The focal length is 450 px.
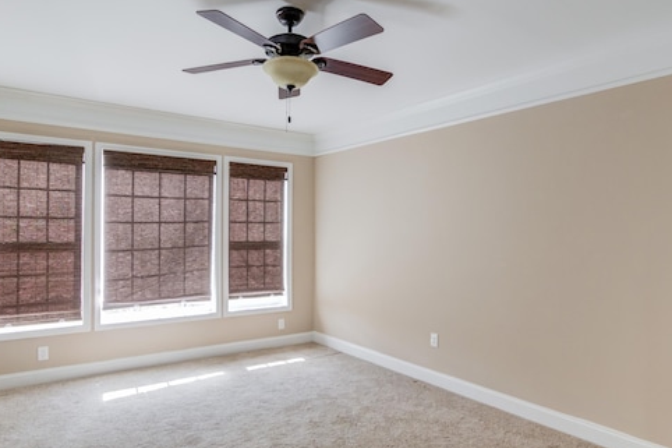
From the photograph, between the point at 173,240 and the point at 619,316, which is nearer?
the point at 619,316

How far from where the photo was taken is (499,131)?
372 centimetres

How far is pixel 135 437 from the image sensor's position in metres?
3.00

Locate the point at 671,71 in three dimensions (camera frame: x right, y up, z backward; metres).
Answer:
(2.03, 0.92, -2.82)

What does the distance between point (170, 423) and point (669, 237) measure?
3.55 metres

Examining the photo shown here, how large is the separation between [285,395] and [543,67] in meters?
3.30

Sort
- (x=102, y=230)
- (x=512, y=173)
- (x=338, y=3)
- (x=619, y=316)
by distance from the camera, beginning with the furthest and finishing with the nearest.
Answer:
1. (x=102, y=230)
2. (x=512, y=173)
3. (x=619, y=316)
4. (x=338, y=3)

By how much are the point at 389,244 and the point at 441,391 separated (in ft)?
4.90

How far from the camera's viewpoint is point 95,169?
429cm

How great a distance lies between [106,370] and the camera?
4289 mm

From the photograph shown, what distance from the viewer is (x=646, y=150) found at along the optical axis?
9.57ft

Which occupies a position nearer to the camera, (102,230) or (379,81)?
(379,81)

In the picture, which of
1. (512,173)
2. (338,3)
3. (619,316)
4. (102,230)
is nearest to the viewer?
(338,3)

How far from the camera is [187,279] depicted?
15.8 feet

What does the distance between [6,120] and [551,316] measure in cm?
482

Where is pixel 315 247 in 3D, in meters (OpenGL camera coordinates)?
(-0.27, -0.31, -5.78)

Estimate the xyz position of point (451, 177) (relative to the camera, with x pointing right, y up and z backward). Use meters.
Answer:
(1.03, 0.41, -4.09)

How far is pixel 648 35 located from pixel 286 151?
3.72 meters

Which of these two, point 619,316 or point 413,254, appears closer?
point 619,316

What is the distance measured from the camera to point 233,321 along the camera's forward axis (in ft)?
16.8

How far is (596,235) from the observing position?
10.3ft

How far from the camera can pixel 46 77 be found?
11.5 feet

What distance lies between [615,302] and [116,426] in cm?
356
